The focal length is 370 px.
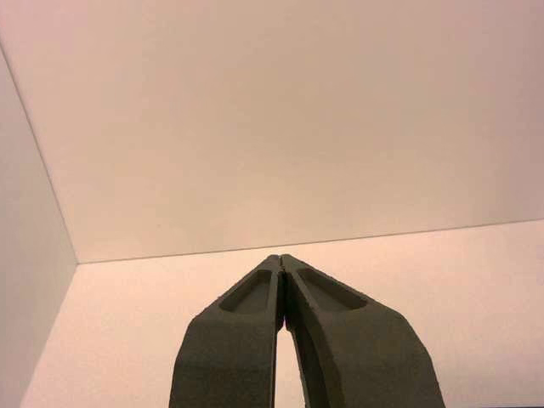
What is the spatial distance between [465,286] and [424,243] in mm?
114

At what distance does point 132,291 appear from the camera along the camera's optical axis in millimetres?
617

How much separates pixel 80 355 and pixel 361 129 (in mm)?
552

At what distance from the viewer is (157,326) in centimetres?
55.9

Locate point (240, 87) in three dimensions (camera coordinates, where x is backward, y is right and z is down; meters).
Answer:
(-0.544, -0.046, -0.173)

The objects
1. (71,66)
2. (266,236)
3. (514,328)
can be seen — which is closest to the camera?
(71,66)

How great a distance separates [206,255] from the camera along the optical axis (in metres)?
0.69

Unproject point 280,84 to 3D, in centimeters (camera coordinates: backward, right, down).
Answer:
(-55.1, 1.1, -17.8)

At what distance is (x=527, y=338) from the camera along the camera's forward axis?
54.8cm

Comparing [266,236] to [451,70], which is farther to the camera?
[266,236]

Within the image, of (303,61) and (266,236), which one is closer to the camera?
(303,61)

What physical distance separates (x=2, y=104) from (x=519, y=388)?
0.77 metres

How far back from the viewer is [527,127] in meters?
0.65

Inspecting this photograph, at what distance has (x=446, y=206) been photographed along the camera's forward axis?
724 mm

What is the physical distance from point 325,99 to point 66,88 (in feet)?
1.24

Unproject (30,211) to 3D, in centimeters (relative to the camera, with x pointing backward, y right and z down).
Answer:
(-51.9, -35.2, 1.1)

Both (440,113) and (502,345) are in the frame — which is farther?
(440,113)

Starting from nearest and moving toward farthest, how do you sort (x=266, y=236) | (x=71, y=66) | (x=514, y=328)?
(x=71, y=66)
(x=514, y=328)
(x=266, y=236)

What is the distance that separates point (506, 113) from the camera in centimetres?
63.3

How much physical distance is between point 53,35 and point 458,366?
2.313 ft

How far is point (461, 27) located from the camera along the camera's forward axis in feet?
1.79

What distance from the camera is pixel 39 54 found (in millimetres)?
482

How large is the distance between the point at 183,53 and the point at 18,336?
17.41 inches
